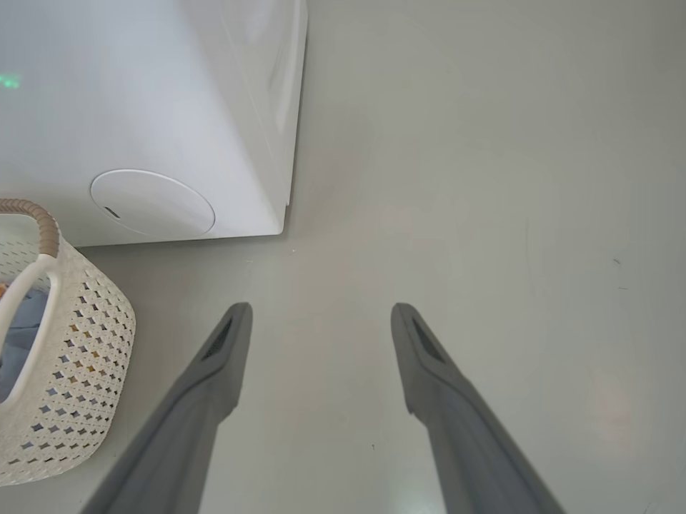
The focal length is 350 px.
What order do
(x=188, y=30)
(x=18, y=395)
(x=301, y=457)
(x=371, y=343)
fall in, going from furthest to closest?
(x=371, y=343) → (x=301, y=457) → (x=18, y=395) → (x=188, y=30)

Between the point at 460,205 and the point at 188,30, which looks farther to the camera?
the point at 460,205

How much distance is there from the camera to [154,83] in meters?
0.187

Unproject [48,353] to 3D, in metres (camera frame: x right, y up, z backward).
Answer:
(-0.196, -0.065, -0.212)

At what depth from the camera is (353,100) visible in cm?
44.9

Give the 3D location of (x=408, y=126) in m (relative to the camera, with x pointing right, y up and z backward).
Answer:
(0.076, 0.153, -0.419)

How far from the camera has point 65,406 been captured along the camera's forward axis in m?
0.224

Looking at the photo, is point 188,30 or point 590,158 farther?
point 590,158

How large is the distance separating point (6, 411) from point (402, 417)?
0.851ft

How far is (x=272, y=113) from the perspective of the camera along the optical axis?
308 mm

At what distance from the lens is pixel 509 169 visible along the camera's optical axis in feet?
1.236

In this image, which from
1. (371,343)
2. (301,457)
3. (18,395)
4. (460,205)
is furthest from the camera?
(460,205)

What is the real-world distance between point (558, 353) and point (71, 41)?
381 mm

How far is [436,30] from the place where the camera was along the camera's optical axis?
506 millimetres

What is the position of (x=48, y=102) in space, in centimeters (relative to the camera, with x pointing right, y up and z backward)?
(-18.0, 9.5, -19.3)

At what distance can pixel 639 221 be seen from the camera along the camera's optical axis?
0.336 metres

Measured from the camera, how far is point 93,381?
253 mm

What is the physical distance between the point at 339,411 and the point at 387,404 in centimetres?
3.9

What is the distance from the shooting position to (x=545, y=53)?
1.507 ft

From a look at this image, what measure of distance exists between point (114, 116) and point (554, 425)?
370 millimetres

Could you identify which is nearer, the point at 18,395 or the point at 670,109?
the point at 18,395

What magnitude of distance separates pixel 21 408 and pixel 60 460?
0.231ft

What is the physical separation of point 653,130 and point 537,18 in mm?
235
